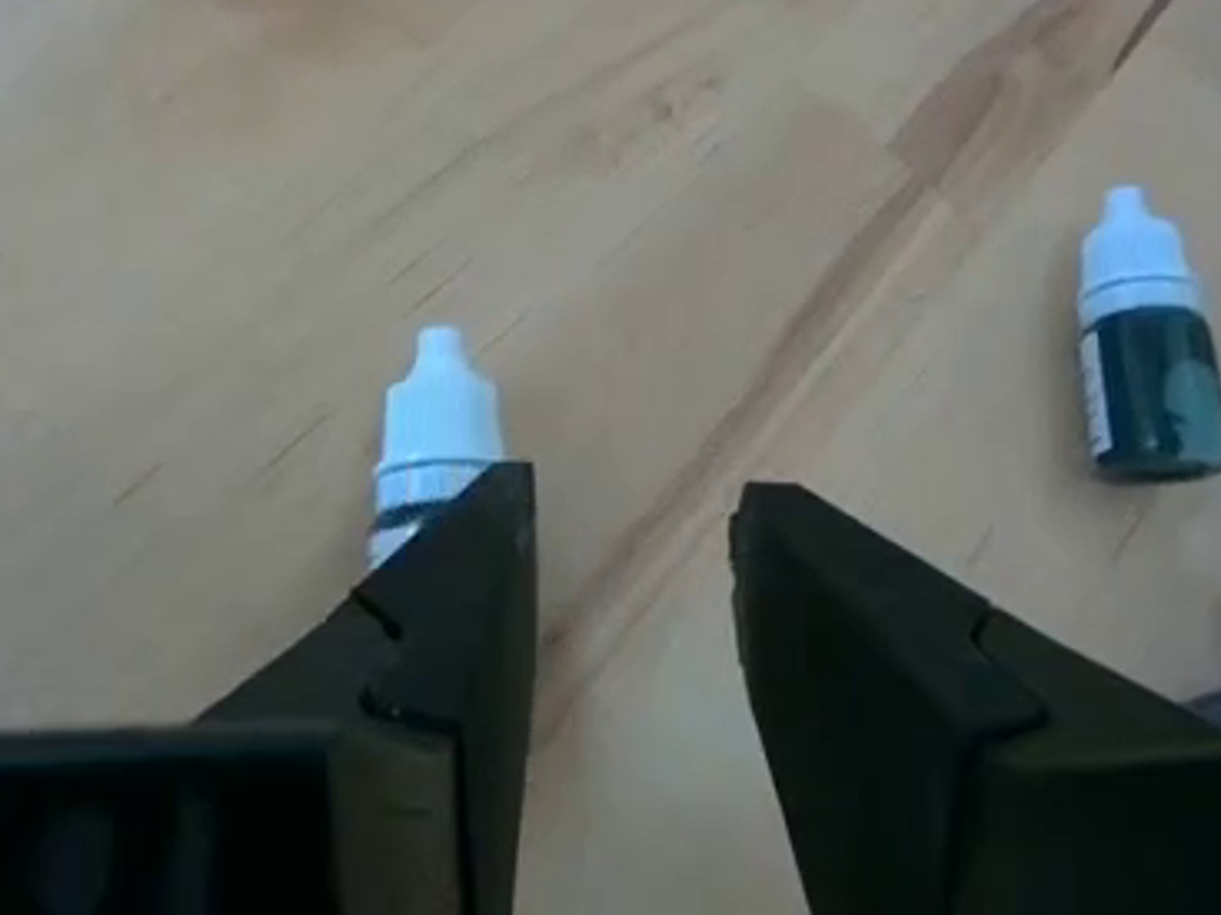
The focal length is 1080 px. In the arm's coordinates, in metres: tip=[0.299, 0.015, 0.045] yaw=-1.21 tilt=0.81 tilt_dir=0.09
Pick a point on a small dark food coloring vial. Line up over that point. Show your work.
Small dark food coloring vial: pixel (1149, 354)
Spot straight below the gripper: (540, 594)
Offset right in the image ≈ 0.090 m
Offset up in the image ≈ 0.035 m
Image right, in the arm's axes = (cos(yaw), sin(yaw)) = (cos(-1.21), sin(-1.21)) = (0.353, -0.936)
Image up, in the arm's axes = (-sin(yaw), cos(yaw)) = (0.936, 0.353)
Move = offset right × image right + offset up × image up = 0.090 × (0.353, -0.936) + 0.035 × (0.936, 0.353) = (0.065, -0.072) m
Goal = tip + move = (0.299, 0.015) + (0.065, -0.072) = (0.364, -0.057) m
Length of the move = √(0.065² + (-0.072)²) = 0.097 m
Lined up to begin with (within 0.02 m)? 0.097 ≥ 0.02, so no
